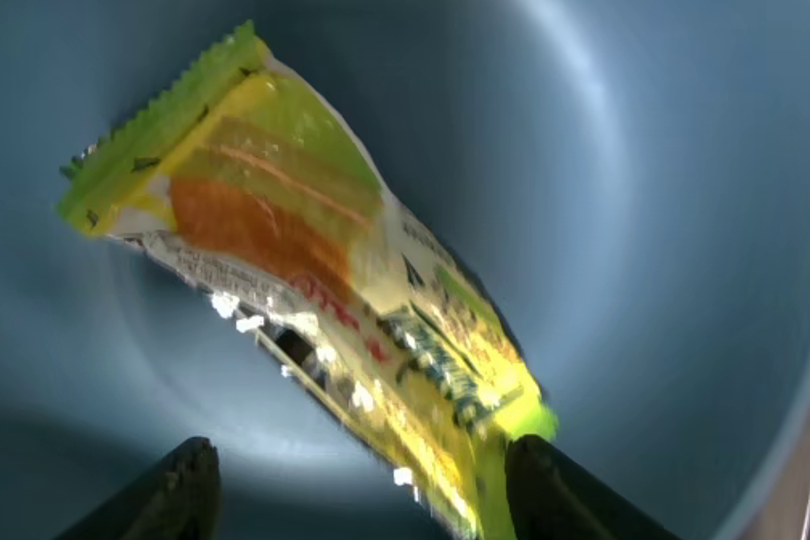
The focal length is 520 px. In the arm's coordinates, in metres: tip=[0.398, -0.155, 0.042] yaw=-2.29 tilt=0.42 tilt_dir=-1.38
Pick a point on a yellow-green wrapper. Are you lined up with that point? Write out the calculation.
Yellow-green wrapper: pixel (322, 294)
Spot straight below the gripper: (309, 382)
Error right in the image ≈ -0.002 m
Error up in the image ≈ 0.028 m
Image right, in the arm's axes = (cos(yaw), sin(yaw)) = (cos(-2.29), sin(-2.29)) = (-0.659, -0.752)
Image up, in the arm's axes = (-sin(yaw), cos(yaw)) = (0.752, -0.659)
Move = error right · image right + error up · image up = -0.002 · (-0.659, -0.752) + 0.028 · (0.752, -0.659) = (0.022, -0.017) m
New position = tip + move = (0.398, -0.155) + (0.022, -0.017) = (0.420, -0.172) m
Length of the move = √(0.022² + (-0.017)²) = 0.028 m
Lined up (within 0.02 m)? 0.028 ≥ 0.02, so no
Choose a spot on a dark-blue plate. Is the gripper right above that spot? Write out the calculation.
Dark-blue plate: pixel (677, 180)
Spot straight below the gripper: (309, 382)
Error right in the image ≈ 0.088 m
Error up in the image ≈ 0.054 m
Image right, in the arm's axes = (cos(yaw), sin(yaw)) = (cos(-2.29), sin(-2.29)) = (-0.659, -0.752)
Image up, in the arm's axes = (-sin(yaw), cos(yaw)) = (0.752, -0.659)
Move = error right · image right + error up · image up = 0.088 · (-0.659, -0.752) + 0.054 · (0.752, -0.659) = (-0.017, -0.102) m
New position = tip + move = (0.398, -0.155) + (-0.017, -0.102) = (0.381, -0.257) m
Length of the move = √((-0.017)² + (-0.102)²) = 0.103 m
Lined up (within 0.02 m)? 0.103 ≥ 0.02, so no
